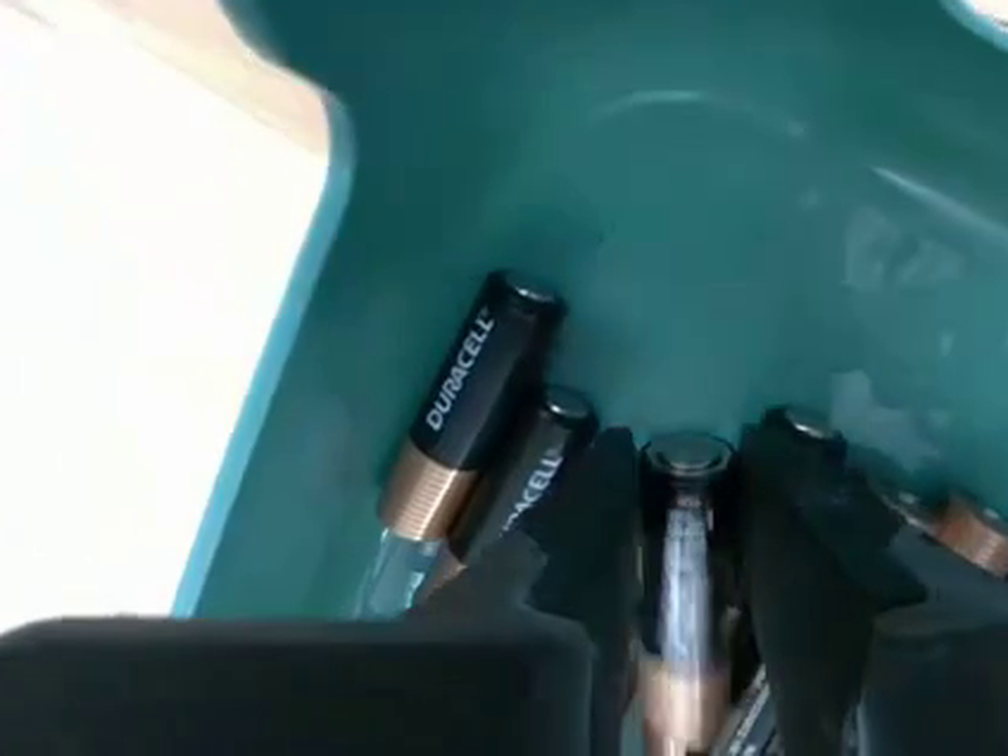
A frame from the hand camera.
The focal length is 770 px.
Is the coppery battery seen at (490, 367) wider than 0.03 metres in width?
A: No
B: Yes
A
The black-and-silver battery seen at (685, 457) is fixed in place; which horizontal direction should the coppery battery seen at (490, 367) be shifted to reach it?
A: right
B: left
A
